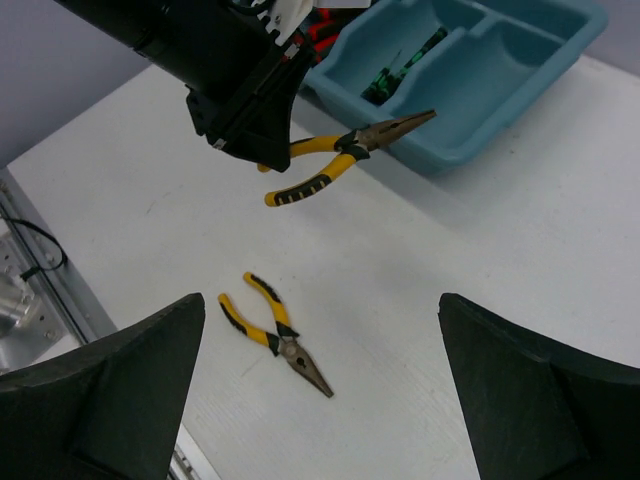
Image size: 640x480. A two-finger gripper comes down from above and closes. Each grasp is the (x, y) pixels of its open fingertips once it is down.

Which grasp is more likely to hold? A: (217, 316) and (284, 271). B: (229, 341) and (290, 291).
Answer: B

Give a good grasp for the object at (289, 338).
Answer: [[251, 354], [302, 321]]

